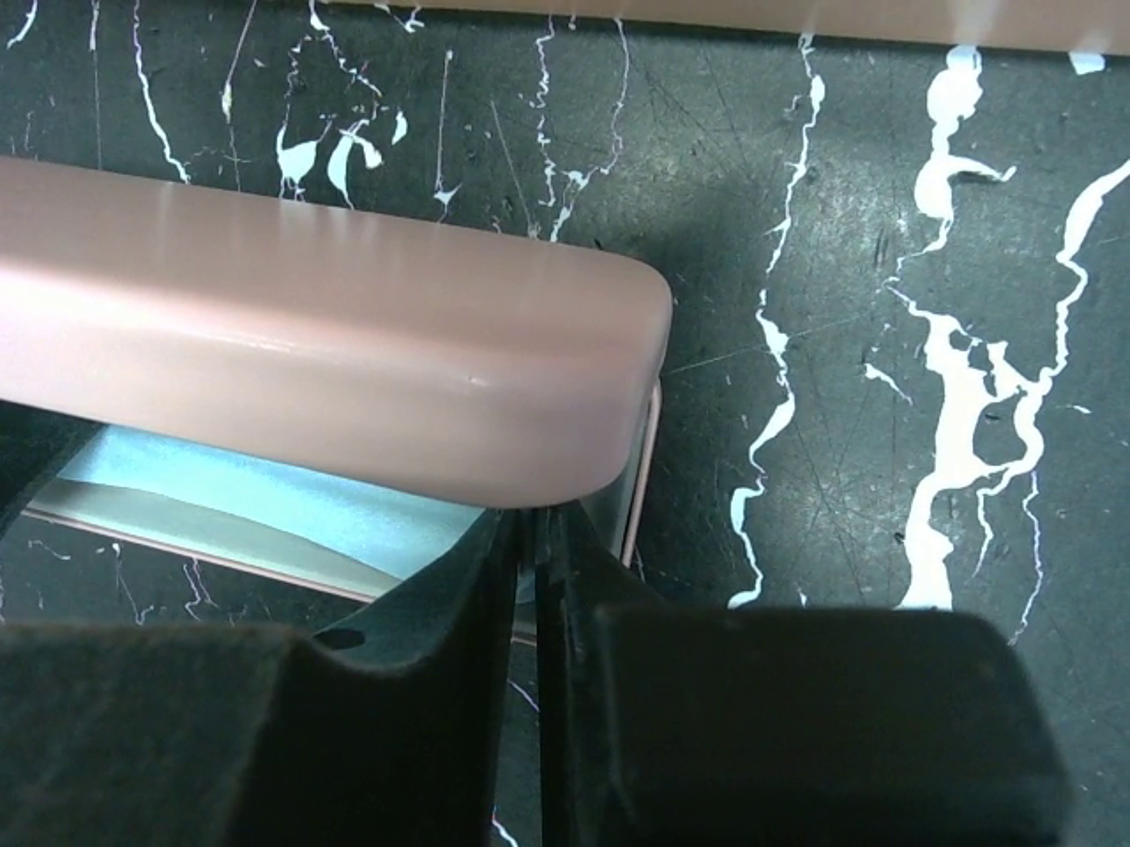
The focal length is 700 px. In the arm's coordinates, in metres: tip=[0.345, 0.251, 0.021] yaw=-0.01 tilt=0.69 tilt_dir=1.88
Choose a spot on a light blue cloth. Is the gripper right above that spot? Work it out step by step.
Light blue cloth: at (391, 530)
Where the gripper would land: (528, 508)
Offset right in the picture ≈ -0.033 m
Offset up in the picture ≈ -0.008 m
Picture right, in the arm's axes = (cos(yaw), sin(yaw)) = (cos(-0.01), sin(-0.01)) = (1.000, -0.010)
Picture up, in the arm's axes = (-sin(yaw), cos(yaw)) = (0.010, 1.000)
Move = offset right · picture right + offset up · picture up = -0.033 · (1.000, -0.010) + (-0.008) · (0.010, 1.000) = (-0.033, -0.008) m
Goal = tip + move = (0.345, 0.251) + (-0.033, -0.008) = (0.312, 0.243) m
Length of the move = √((-0.033)² + (-0.008)²) = 0.034 m
Lined up (within 0.02 m)? 0.034 ≥ 0.02, so no
